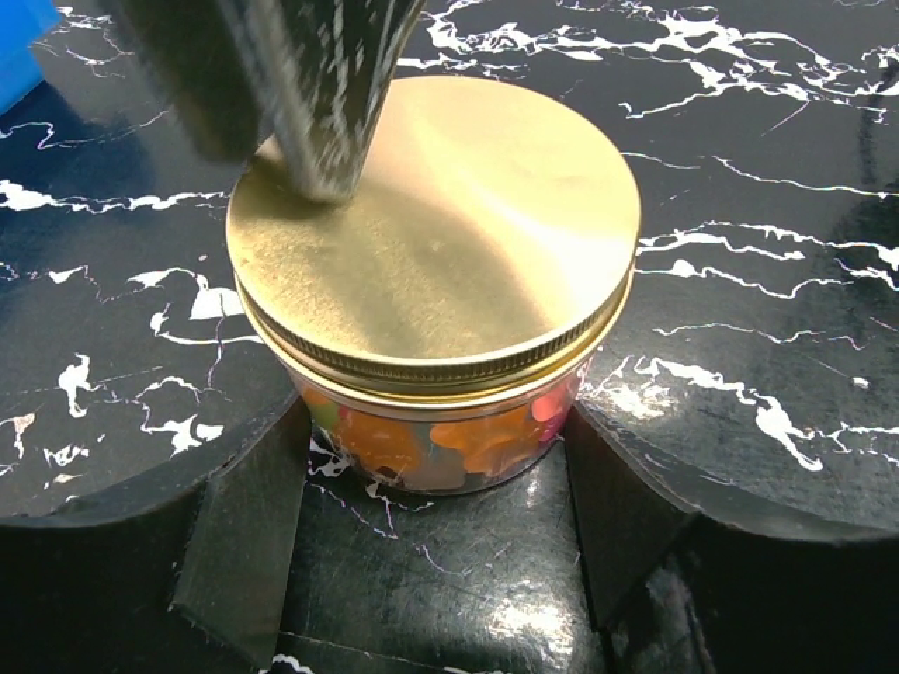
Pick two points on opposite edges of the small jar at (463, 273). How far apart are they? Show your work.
Actual span: about 7.4 cm
Edge pixels: (281, 359), (636, 193)
Apparent span = sqrt((636 - 281)^2 + (359 - 193)^2) = 392 px
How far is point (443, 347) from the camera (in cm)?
8.8
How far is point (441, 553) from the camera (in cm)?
13.8
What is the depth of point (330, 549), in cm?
14.0
